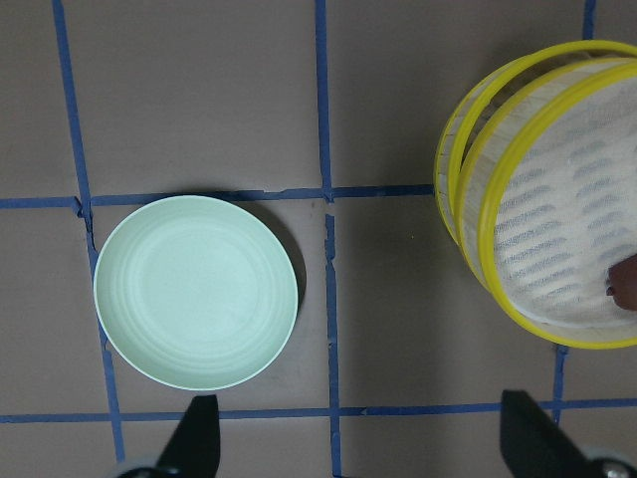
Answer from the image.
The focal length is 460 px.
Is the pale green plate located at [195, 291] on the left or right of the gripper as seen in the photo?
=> Should be left.
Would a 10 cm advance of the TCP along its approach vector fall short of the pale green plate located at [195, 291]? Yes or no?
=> Yes
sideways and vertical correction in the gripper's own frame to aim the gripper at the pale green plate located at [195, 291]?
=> It's 14.4 cm to the left and 3.0 cm down in the gripper's frame.
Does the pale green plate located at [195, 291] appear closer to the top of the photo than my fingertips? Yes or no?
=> Yes.
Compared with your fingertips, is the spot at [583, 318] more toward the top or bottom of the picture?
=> The spot at [583, 318] is closer to the top edge than the fingertips.
